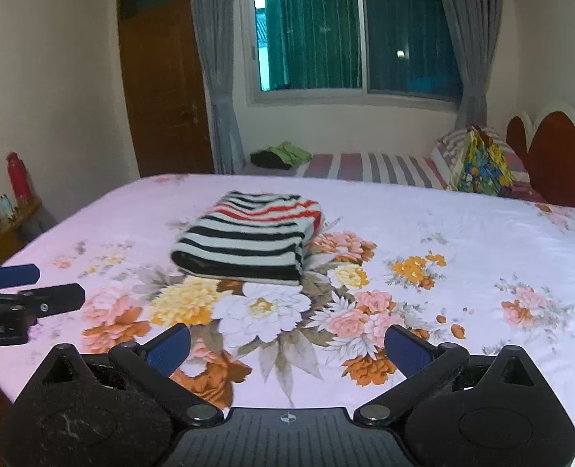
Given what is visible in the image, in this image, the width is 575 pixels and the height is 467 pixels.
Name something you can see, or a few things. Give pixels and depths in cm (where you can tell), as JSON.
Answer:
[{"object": "wooden door", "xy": [162, 85], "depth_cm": 214.1}, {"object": "red bottle", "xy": [18, 175]}, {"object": "pink floral bedsheet", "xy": [466, 240], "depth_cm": 53.7}, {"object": "colourful bag", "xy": [481, 165], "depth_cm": 135.5}, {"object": "striped sheet", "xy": [368, 165], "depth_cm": 185.9}, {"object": "red headboard", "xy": [558, 159]}]

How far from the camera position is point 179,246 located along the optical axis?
1.772 feet

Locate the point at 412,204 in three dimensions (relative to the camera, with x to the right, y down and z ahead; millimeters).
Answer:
(305, -74, 681)

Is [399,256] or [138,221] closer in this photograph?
[399,256]

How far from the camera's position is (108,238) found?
0.648 m

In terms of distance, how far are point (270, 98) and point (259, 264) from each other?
1962 mm

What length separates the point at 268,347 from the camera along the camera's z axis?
358 millimetres

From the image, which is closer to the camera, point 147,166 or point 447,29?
point 447,29

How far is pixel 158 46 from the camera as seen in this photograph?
6.518ft

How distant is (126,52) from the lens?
2.035 meters

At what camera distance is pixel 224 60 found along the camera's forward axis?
1.907 metres

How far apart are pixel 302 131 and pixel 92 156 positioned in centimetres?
178.0

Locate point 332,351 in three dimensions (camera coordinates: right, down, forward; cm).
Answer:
(5.6, 14.5, 34.5)

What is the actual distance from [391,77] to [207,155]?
157.1 centimetres

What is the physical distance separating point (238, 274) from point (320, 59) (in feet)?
6.696

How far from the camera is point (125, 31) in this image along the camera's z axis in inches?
76.58

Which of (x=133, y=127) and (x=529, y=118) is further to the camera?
(x=133, y=127)

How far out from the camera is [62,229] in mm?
732
